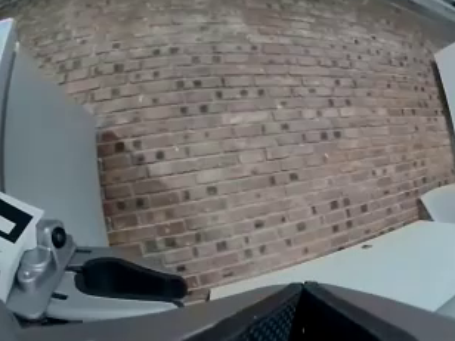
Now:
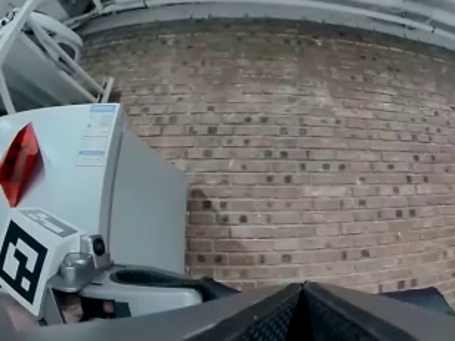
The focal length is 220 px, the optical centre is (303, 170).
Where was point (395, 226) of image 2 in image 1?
[321, 148]
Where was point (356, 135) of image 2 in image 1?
[274, 60]
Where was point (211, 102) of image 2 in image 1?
[117, 39]
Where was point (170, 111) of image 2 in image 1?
[74, 55]
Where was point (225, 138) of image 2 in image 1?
[132, 73]
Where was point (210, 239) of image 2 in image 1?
[128, 183]
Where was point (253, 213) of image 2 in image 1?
[170, 147]
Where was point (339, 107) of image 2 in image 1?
[254, 33]
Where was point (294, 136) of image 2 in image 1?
[207, 64]
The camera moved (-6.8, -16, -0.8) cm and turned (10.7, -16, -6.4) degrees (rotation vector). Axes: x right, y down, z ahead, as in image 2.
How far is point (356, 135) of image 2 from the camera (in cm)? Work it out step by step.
In image 1: (274, 60)
Lens distortion: too large to triangulate
Depth by eye ≈ 111.0 cm
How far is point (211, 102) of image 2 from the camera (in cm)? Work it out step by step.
In image 1: (117, 39)
Lens distortion: too large to triangulate
Depth by eye ≈ 104.3 cm
